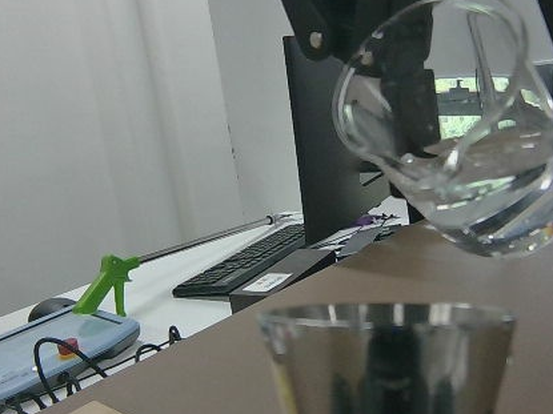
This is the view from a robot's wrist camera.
Q: Can you see whether the spot at pixel (101, 152) or the spot at pixel (315, 254) is farther from the camera?
A: spot at pixel (101, 152)
Q: Is the spot at pixel (20, 290) out past 6.5 ft from the camera?
A: yes
Q: The spot at pixel (532, 326) is how far from the camera, in feet? Number only.
A: 2.1
Q: Which is nearest the camera out of the spot at pixel (180, 179) and the spot at pixel (268, 240)?
A: spot at pixel (268, 240)
